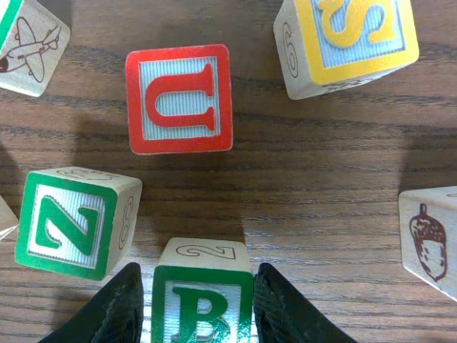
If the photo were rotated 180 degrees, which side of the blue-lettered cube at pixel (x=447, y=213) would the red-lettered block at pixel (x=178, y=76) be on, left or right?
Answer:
right
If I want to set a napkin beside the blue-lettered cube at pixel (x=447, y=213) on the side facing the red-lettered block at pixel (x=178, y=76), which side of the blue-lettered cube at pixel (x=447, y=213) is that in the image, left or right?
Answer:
left
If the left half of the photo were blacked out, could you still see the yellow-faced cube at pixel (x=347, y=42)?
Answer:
yes
